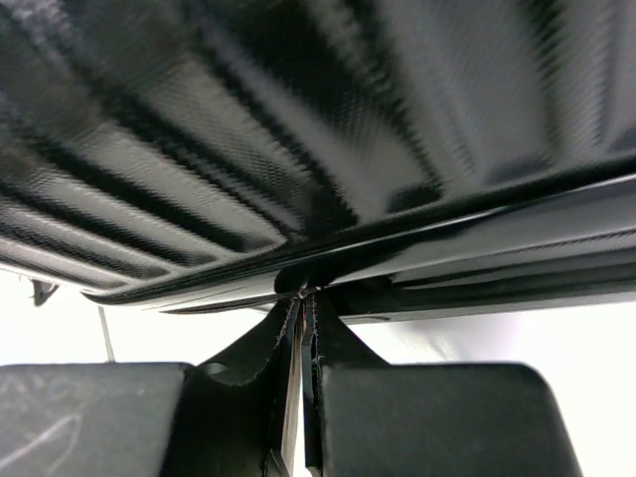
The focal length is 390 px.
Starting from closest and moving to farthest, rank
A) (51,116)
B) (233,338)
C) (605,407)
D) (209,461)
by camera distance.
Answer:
(209,461), (51,116), (605,407), (233,338)

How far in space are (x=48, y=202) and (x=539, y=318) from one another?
0.652ft

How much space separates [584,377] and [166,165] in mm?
190

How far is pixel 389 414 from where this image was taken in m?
0.031

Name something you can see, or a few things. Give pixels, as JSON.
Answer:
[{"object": "shells", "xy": [299, 119]}]

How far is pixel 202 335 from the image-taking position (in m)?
0.297

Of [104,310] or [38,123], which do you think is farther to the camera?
[104,310]

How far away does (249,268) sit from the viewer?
117mm

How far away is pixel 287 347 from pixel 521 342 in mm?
145

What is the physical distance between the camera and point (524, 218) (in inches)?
3.45

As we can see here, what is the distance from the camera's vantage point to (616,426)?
16.0 cm

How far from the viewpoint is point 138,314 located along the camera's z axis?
34.5 cm

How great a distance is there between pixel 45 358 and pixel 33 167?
425 mm

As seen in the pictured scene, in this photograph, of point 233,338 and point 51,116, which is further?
point 233,338

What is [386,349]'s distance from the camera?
0.221 meters

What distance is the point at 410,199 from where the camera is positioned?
3.34 inches

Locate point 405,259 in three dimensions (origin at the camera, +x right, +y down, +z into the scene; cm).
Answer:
(2.3, 0.5, 10.3)

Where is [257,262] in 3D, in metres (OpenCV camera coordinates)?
(-0.018, 0.006, 0.115)
